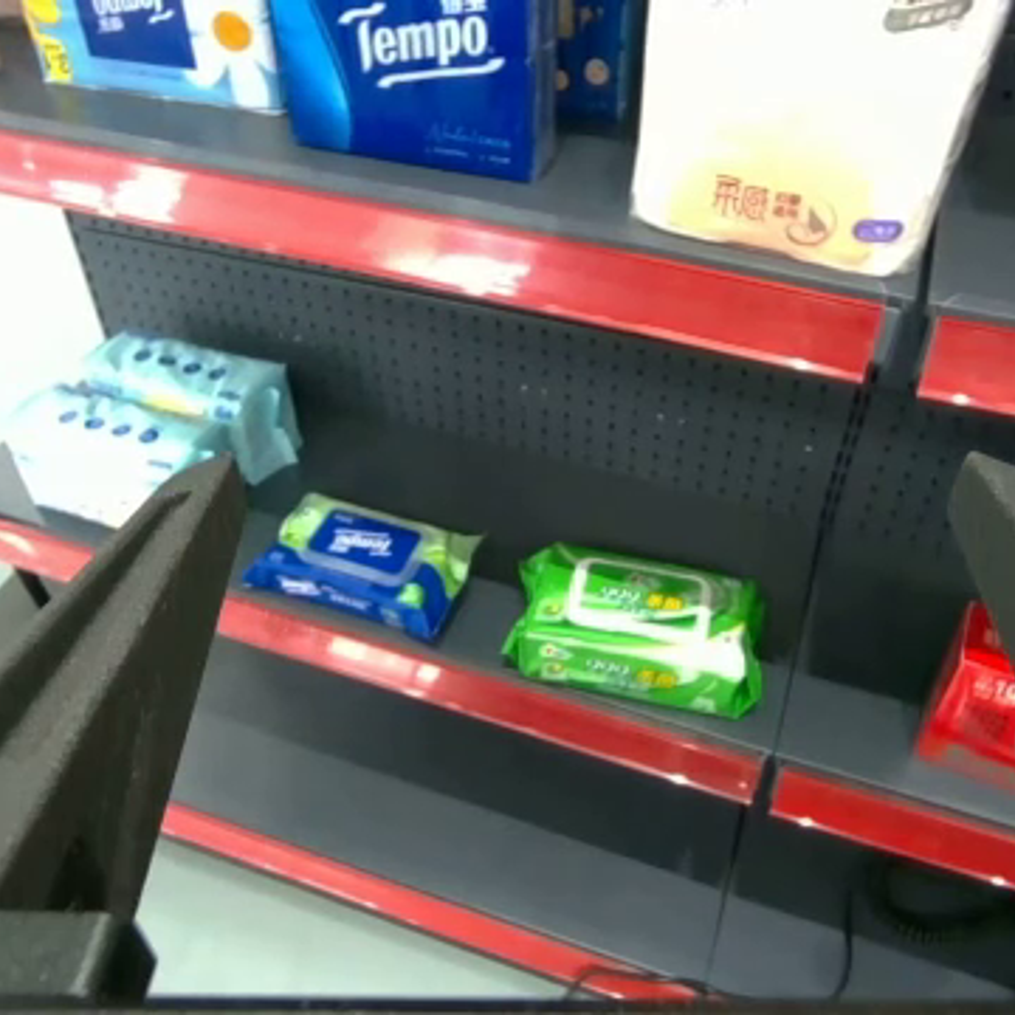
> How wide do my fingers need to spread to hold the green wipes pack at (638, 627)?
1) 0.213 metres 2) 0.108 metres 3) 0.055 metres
2) 0.108 metres
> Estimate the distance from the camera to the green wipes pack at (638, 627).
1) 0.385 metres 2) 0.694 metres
2) 0.694 metres
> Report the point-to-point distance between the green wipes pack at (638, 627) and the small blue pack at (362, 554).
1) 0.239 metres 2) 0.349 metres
1) 0.239 metres
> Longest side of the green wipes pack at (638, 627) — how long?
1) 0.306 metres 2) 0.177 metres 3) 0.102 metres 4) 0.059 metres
2) 0.177 metres
